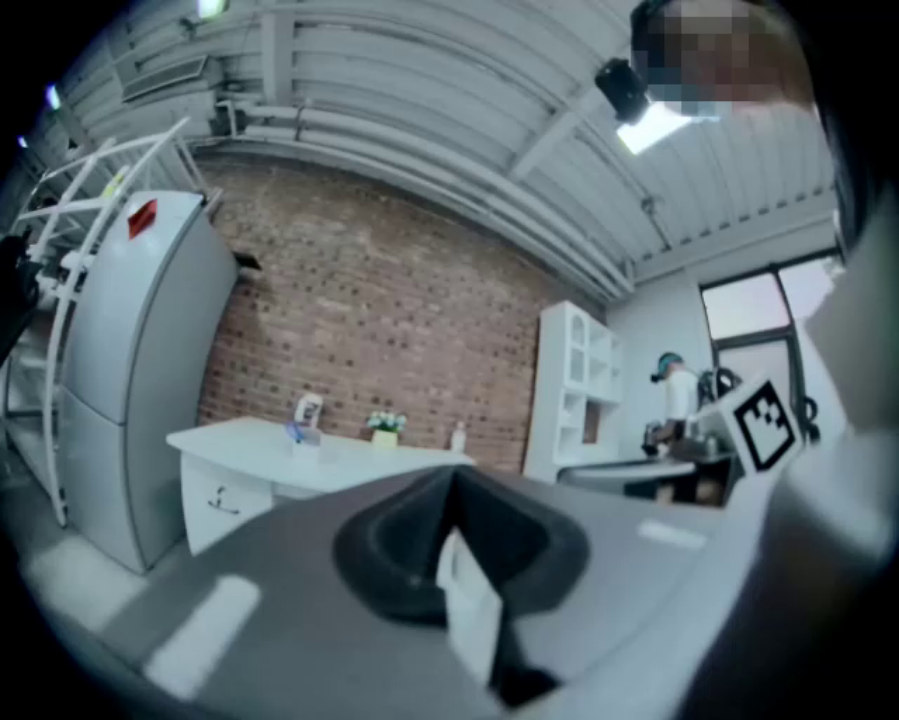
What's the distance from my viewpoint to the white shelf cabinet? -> 1447 mm
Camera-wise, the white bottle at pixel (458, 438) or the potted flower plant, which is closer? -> The potted flower plant
